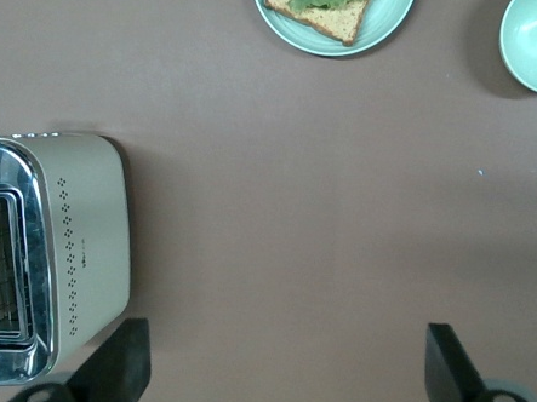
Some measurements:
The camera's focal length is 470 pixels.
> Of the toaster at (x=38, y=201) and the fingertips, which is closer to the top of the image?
The toaster at (x=38, y=201).
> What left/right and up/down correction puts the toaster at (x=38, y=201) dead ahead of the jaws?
Left by 25.9 cm, up by 0.8 cm.
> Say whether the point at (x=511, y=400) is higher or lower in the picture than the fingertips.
Lower.
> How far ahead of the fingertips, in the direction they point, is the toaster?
28.6 cm.
